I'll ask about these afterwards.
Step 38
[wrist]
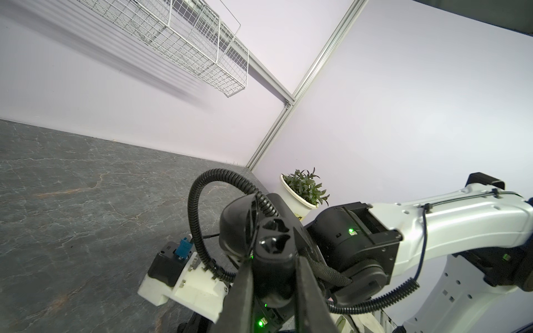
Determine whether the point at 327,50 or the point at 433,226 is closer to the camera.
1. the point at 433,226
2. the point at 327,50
1
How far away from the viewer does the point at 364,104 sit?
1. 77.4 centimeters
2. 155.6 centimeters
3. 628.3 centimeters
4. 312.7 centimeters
1
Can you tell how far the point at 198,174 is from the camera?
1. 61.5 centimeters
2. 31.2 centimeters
1
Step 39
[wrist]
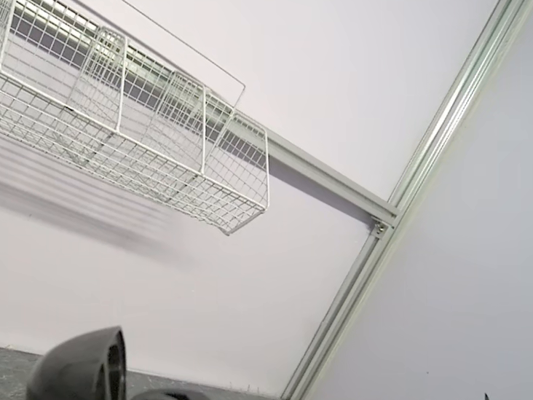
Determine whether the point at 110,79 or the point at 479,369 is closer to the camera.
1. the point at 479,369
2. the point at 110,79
2
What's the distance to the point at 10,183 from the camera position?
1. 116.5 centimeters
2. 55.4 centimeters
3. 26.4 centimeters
2
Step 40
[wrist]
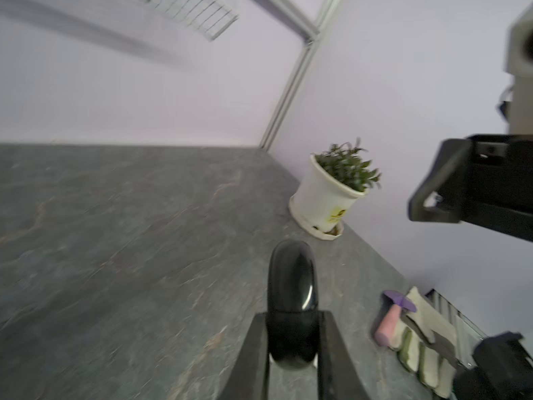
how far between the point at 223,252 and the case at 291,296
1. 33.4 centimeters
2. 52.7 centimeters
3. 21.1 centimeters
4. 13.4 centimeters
1
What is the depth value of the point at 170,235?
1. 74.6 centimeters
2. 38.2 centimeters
2
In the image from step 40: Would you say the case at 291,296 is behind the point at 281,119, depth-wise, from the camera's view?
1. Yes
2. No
2
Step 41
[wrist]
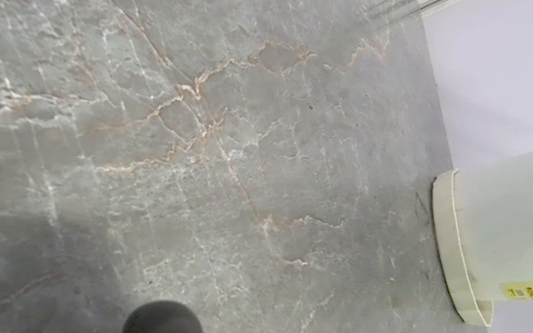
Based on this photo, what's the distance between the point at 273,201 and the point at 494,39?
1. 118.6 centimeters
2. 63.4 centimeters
2
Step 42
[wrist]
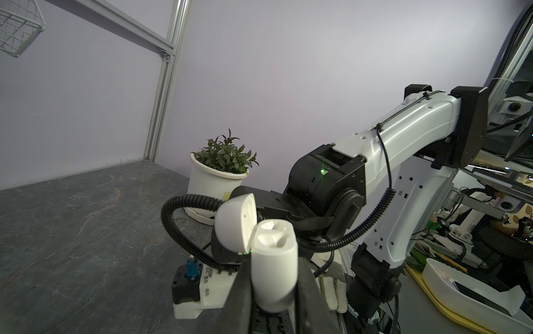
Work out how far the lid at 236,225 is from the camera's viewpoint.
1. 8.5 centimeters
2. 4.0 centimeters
1
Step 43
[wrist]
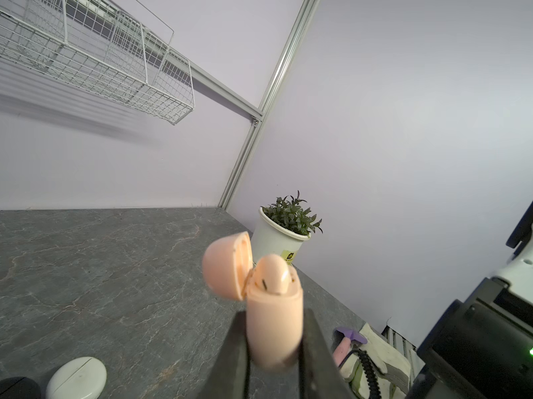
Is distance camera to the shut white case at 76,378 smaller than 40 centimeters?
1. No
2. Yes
2
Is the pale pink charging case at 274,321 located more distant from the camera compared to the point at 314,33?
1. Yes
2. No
2
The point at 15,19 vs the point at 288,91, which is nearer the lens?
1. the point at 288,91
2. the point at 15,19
2
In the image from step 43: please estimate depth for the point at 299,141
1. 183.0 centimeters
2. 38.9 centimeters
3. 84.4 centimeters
3
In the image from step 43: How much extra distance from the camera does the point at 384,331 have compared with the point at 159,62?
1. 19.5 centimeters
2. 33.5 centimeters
1
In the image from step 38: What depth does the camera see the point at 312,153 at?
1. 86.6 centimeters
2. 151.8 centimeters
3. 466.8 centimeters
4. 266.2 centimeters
1
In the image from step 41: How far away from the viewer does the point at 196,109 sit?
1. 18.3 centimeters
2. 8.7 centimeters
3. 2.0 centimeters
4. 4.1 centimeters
1
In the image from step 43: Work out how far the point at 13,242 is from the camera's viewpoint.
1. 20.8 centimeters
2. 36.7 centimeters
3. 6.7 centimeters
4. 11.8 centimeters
2
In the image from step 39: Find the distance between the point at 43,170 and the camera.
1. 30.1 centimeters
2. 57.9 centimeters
2
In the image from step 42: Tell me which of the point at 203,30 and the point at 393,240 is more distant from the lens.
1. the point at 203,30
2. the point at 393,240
1
